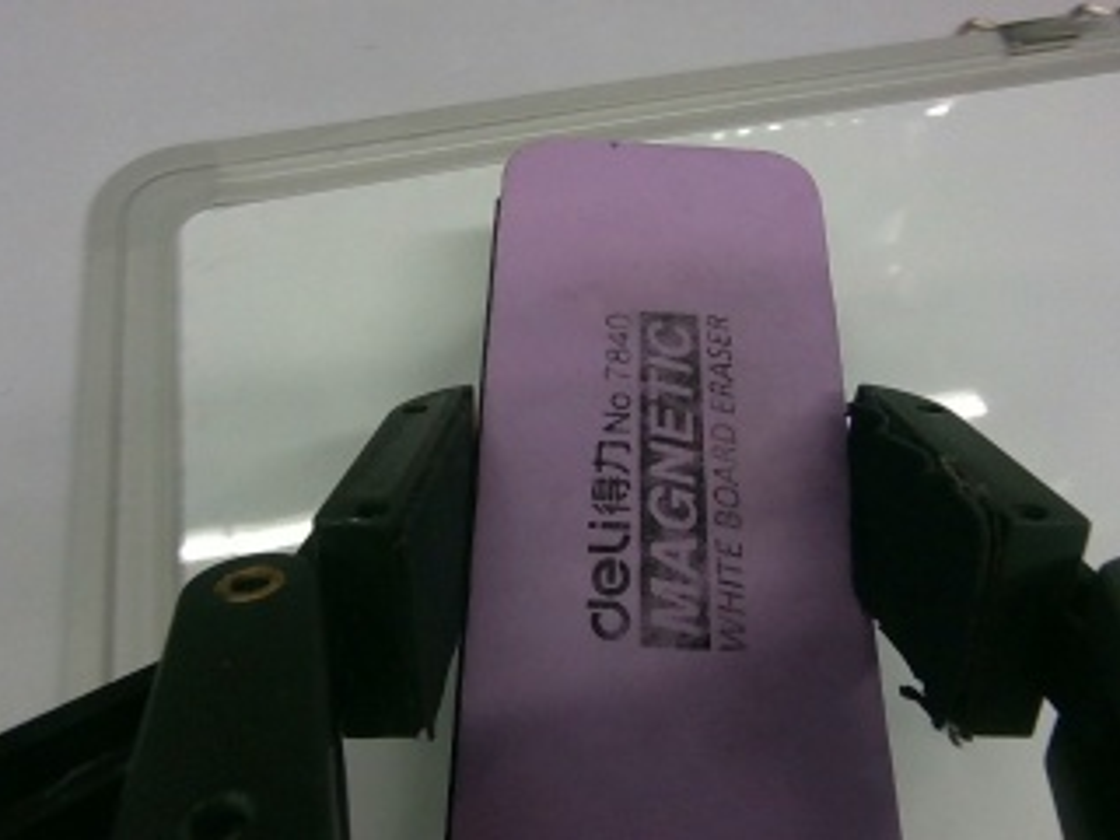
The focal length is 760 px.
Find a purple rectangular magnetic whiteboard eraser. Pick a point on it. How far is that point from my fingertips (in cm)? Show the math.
Where the fingertips would meet: pixel (656, 471), depth ≈ 11.4 cm
Purple rectangular magnetic whiteboard eraser: pixel (670, 715), depth ≈ 7.8 cm
Forward = object depth - fingertip depth = 7.8 - 11.4 = -3.6 cm
Right of the fingertips ≈ -0.2 cm
Down from the fingertips ≈ 2.3 cm
Straight-line distance = sqrt(forward^2 + right^2 + down^2) = sqrt((-3.6)^2 + (-0.2)^2 + 2.3^2) = 4.3 cm
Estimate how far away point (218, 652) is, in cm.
5.8
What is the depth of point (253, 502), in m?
0.13
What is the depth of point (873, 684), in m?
0.08
